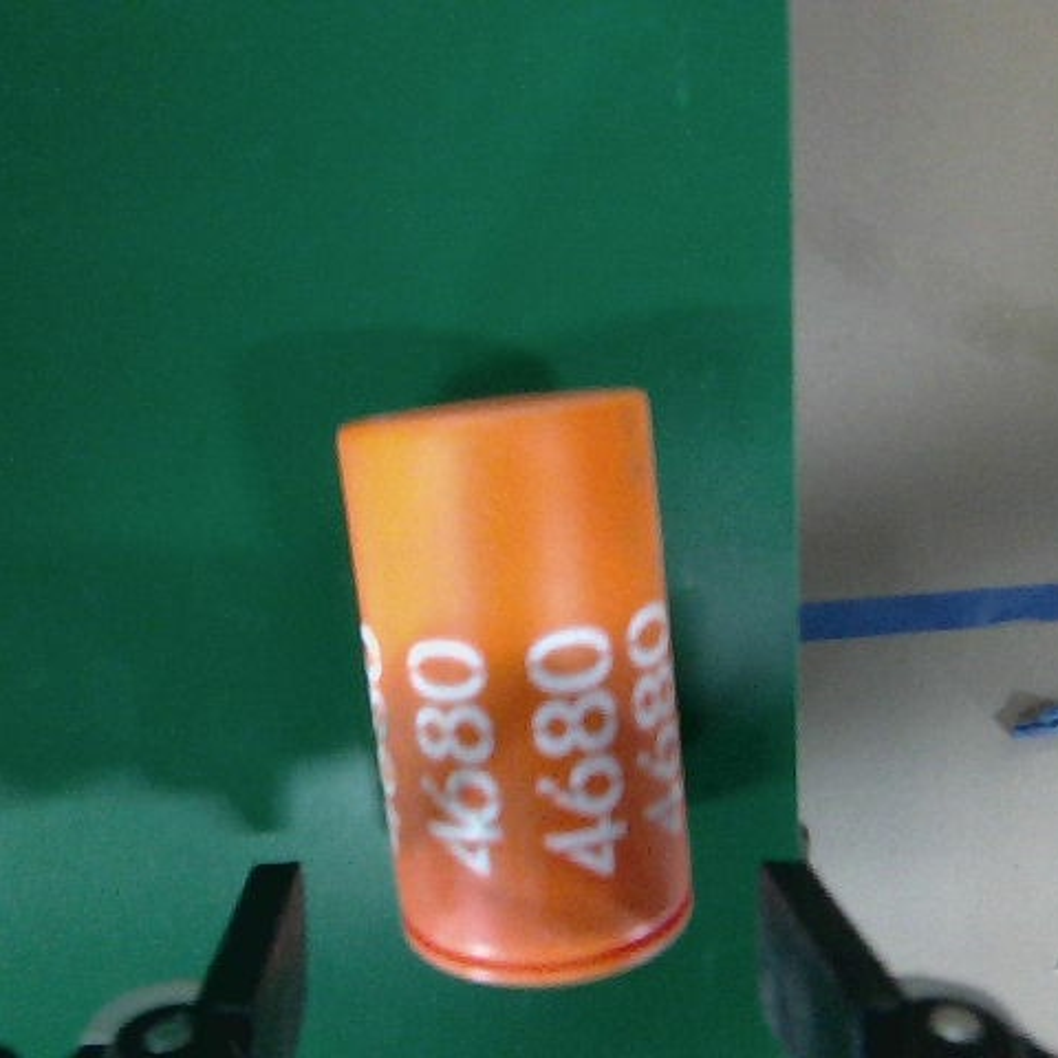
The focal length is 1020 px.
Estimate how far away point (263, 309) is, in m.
0.16
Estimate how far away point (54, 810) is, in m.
0.17
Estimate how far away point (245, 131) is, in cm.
15.8
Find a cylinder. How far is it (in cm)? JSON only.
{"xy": [501, 516], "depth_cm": 13.7}
